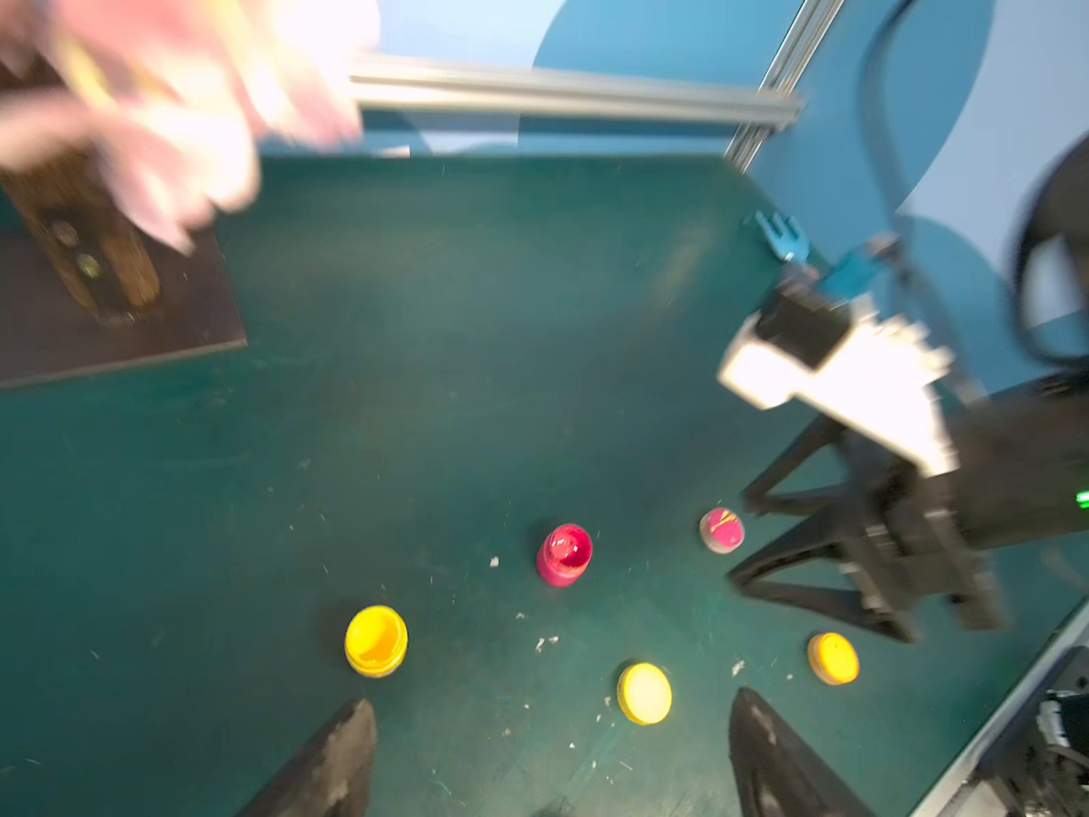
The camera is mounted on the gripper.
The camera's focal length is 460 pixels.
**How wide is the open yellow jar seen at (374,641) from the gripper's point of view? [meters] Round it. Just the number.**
0.03

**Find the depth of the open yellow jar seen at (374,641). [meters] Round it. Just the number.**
0.25

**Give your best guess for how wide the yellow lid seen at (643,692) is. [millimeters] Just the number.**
37

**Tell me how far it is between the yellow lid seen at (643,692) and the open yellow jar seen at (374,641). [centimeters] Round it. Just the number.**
17

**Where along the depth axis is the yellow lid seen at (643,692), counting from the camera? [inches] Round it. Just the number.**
11

